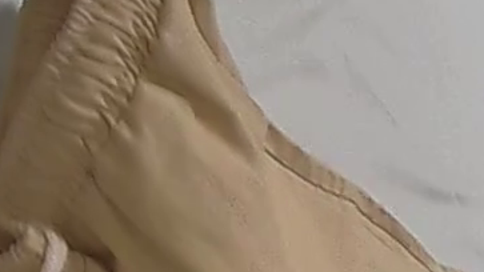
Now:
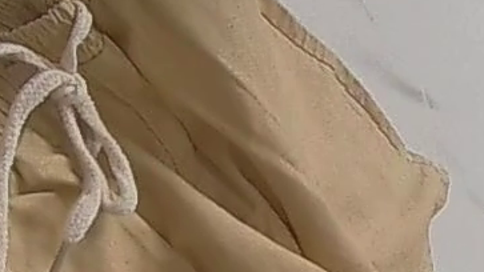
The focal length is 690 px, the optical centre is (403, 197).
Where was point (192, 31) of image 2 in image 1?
[187, 254]
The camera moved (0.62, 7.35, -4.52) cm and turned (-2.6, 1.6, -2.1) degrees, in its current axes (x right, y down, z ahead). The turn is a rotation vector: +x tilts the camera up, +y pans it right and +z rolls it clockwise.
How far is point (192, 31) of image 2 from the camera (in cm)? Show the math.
Same point in image 1: (187, 254)
Lens distortion: too large to triangulate
Depth ≈ 26.8 cm
